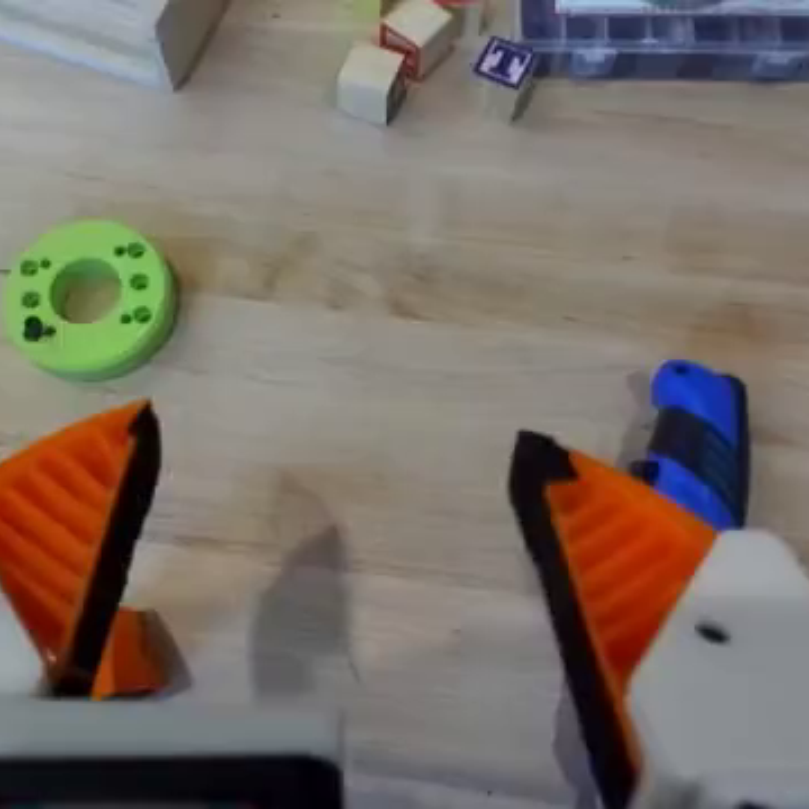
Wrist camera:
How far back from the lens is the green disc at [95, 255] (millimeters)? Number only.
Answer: 437
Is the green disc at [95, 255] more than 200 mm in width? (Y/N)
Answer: N
